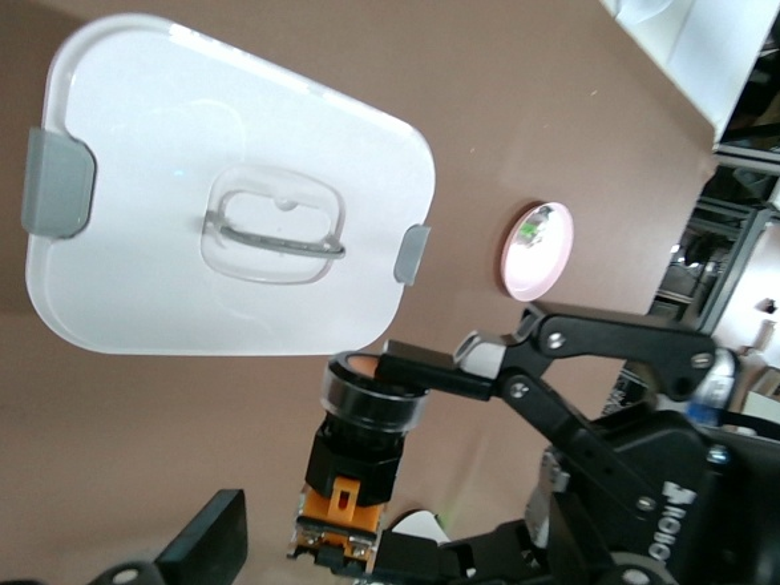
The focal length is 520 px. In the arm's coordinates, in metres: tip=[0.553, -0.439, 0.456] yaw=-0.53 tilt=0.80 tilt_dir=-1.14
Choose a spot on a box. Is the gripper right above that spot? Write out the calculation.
Box: pixel (160, 253)
Where the gripper would land: (375, 498)
Error right in the picture: about 0.015 m (measured parallel to the ground, though from here the point appears left of the landing spot)
Error up in the picture: about 0.000 m
Picture right, in the arm's axes = (cos(yaw), sin(yaw)) = (cos(-0.53), sin(-0.53)) = (0.863, -0.506)
Picture up, in the arm's axes = (-sin(yaw), cos(yaw)) = (0.506, 0.863)
Move = error right * picture right + error up * picture up = 0.015 * (0.863, -0.506) + 0.000 * (0.506, 0.863) = (0.013, -0.008) m
Goal = tip + move = (0.553, -0.439) + (0.013, -0.008) = (0.566, -0.447) m
Length of the move = sqrt(0.013^2 + (-0.008)^2) = 0.015 m
Lined up (within 0.02 m)? 0.015 < 0.02, so yes
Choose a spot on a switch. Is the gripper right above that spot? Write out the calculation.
Switch: pixel (358, 451)
Where the gripper would land: (375, 498)
Error right in the picture: about 0.001 m
Error up in the picture: about 0.014 m
Picture right, in the arm's axes = (cos(yaw), sin(yaw)) = (cos(-0.53), sin(-0.53)) = (0.863, -0.506)
Picture up, in the arm's axes = (-sin(yaw), cos(yaw)) = (0.506, 0.863)
Move = error right * picture right + error up * picture up = 0.001 * (0.863, -0.506) + 0.014 * (0.506, 0.863) = (0.008, 0.012) m
Goal = tip + move = (0.553, -0.439) + (0.008, 0.012) = (0.561, -0.427) m
Length of the move = sqrt(0.008^2 + 0.012^2) = 0.014 m
Lined up (within 0.02 m)? 0.014 < 0.02, so yes
